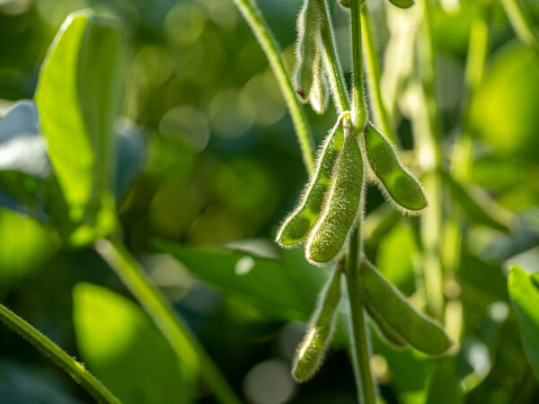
**how wide would u say the small immature pod at (338, 206) is
Report lengths in inches. Tell me briefly.**
Edge to edge, the small immature pod at (338, 206) spans 0.4in.

**The broad leaf at (83, 120) and the small immature pod at (338, 206): distance? Report lengths in inches. Use a full sentence.**
In the real scene, the broad leaf at (83, 120) and the small immature pod at (338, 206) are separated by 7.8in, point to point.

**Which of the small immature pod at (338, 206) and the broad leaf at (83, 120) is at the greater distance from the camera? Use a full sentence.**
Comparing the small immature pod at (338, 206) with the broad leaf at (83, 120), the object at greater depth is the broad leaf.

